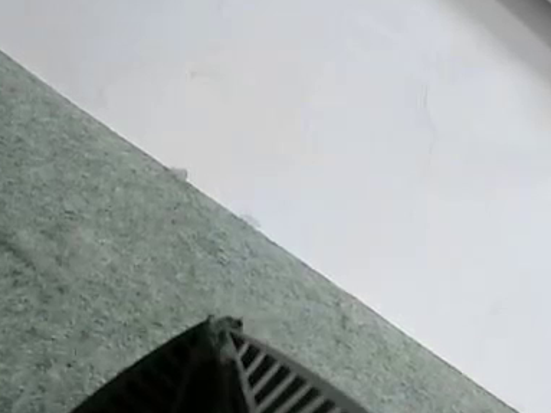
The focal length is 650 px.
Question: Checking: how far is pixel [430, 186] from my camera right now (inches)? No need to be exact. Format: JSON
Answer: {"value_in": 18}

Question: How much distance separates the camera from pixel [419, 220] (inches)? No need to be exact. Format: JSON
Answer: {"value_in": 19}

Question: the depth at pixel [442, 143] (inches)? No need to be exact. Format: JSON
Answer: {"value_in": 18}

Question: How far would I have to move to get from pixel [419, 220] to pixel [430, 186] in a straight line (inches)? No need to be exact. Format: JSON
Answer: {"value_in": 1}

Question: What depth does the camera see pixel [108, 15] at (inches)? No need to be exact. Format: JSON
Answer: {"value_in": 17}

Question: What's the distance from my viewpoint to pixel [409, 112] (inches)? No need to be exact. Format: JSON
Answer: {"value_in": 17}

